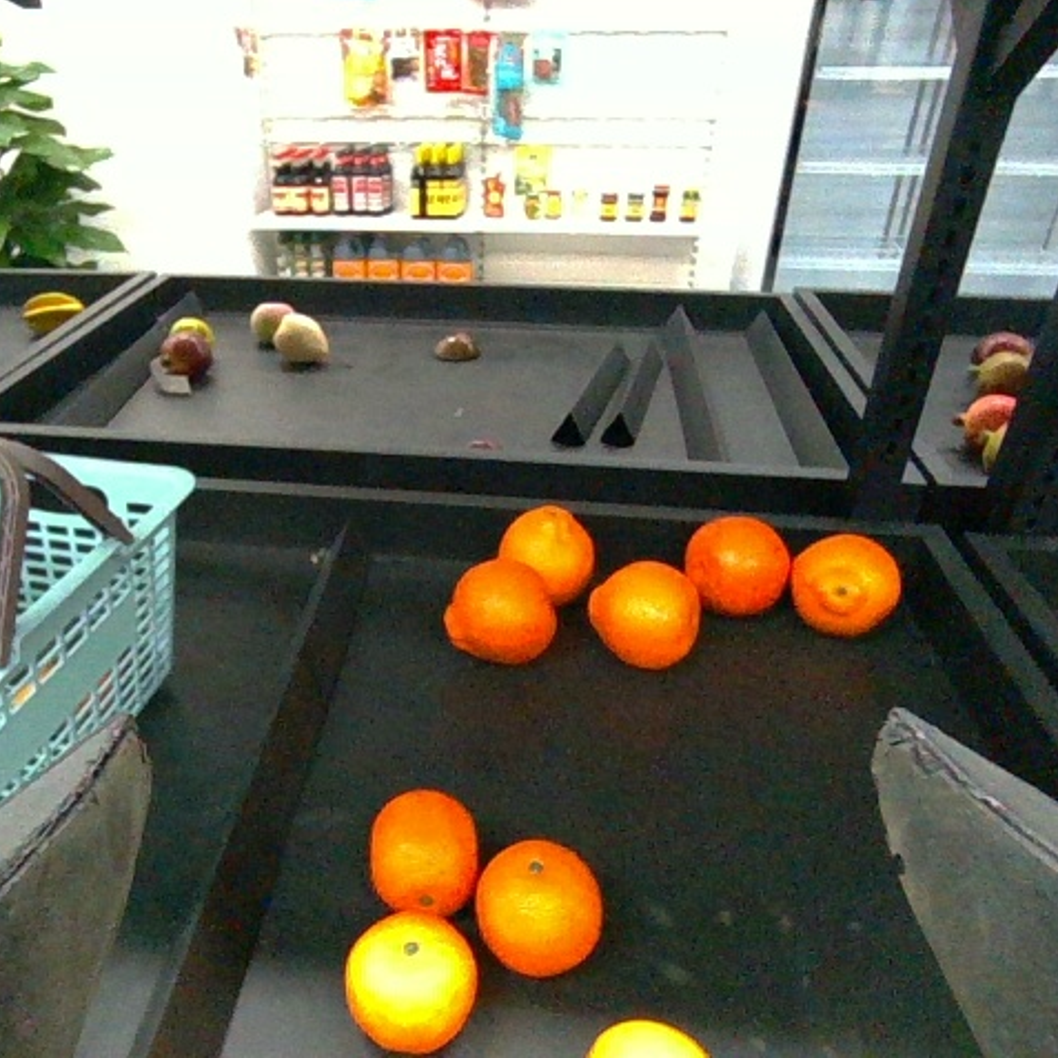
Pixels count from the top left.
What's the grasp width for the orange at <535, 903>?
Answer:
roughly 79 millimeters
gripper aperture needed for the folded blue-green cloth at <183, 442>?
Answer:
I can't tell, because I don't see any folded blue-green cloth.
